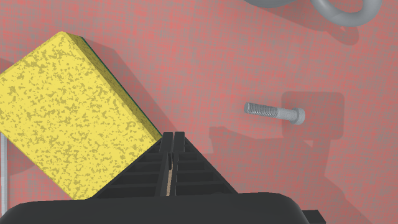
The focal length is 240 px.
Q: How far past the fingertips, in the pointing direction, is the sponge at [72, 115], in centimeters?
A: Something like 2.0 centimeters.
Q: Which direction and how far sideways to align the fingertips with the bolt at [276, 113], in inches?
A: Probably 3.4 inches right.
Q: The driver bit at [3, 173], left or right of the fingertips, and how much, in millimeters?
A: 138 millimeters left.
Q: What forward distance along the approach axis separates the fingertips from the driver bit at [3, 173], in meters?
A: Around 0.037 meters to go.
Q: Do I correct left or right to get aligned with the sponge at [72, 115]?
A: Confirmed: left.
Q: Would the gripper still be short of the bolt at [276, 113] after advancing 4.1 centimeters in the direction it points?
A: yes
